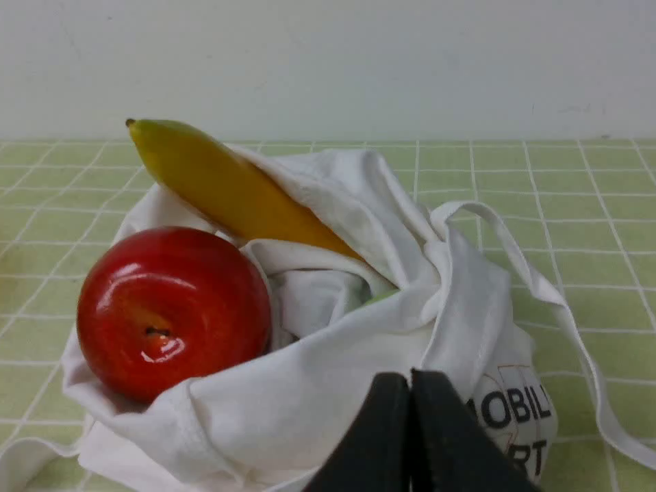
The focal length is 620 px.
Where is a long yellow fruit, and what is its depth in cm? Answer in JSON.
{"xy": [213, 178], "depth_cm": 28.1}
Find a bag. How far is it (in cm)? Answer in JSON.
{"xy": [241, 431], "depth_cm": 21.5}
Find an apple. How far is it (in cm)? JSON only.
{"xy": [174, 301], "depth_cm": 24.5}
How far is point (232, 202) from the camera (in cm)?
29.2
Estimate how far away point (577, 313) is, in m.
0.357
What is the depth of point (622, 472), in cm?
8.4
